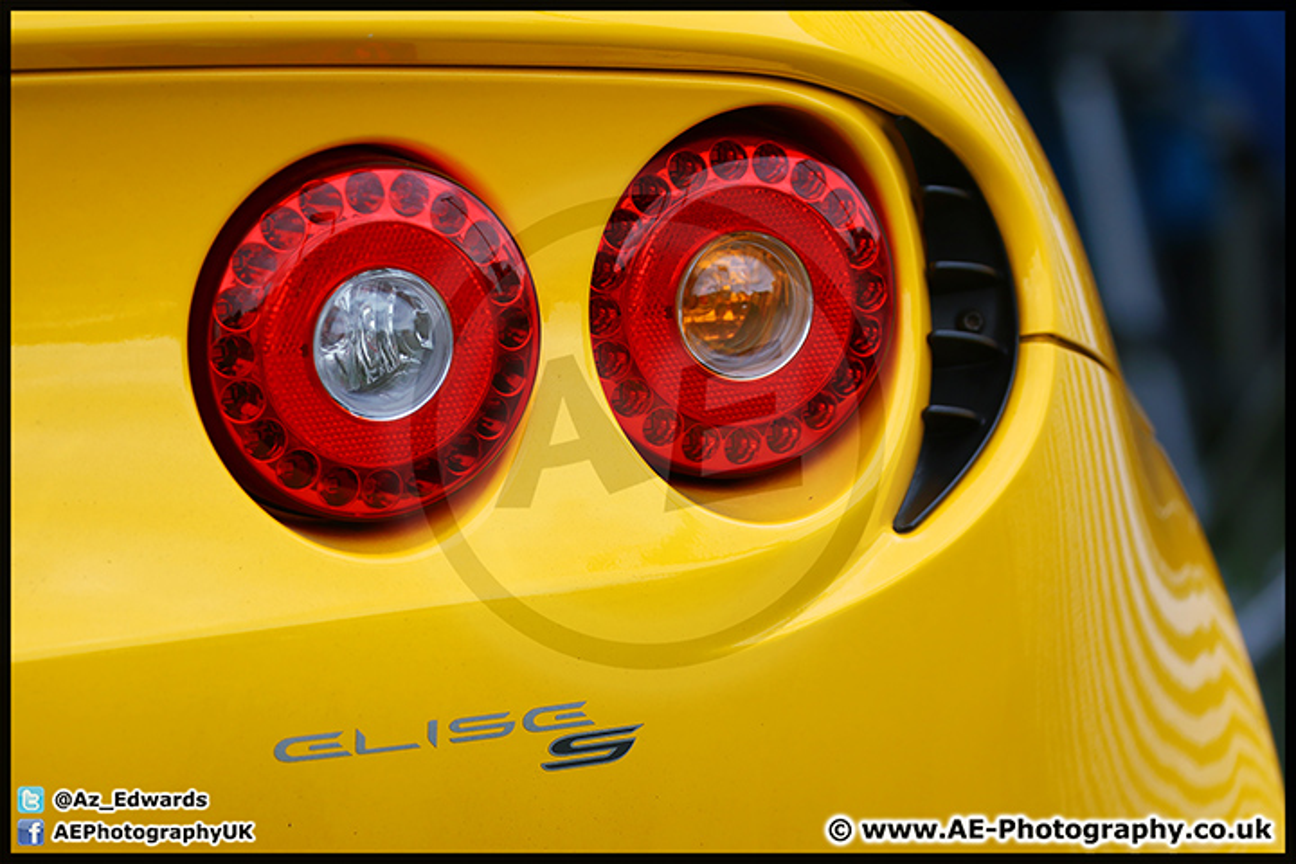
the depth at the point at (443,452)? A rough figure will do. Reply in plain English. Somewhere near 58 cm.
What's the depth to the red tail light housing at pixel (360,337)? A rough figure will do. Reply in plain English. It's about 56 cm away.
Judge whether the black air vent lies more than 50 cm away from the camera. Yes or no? yes
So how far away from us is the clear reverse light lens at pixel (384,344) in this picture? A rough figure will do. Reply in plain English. Looks like 57 cm.
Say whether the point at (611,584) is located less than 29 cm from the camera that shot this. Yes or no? no
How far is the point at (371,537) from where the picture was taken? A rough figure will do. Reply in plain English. It's roughly 57 cm from the lens.
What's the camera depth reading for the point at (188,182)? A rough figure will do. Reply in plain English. Somewhere near 55 cm.
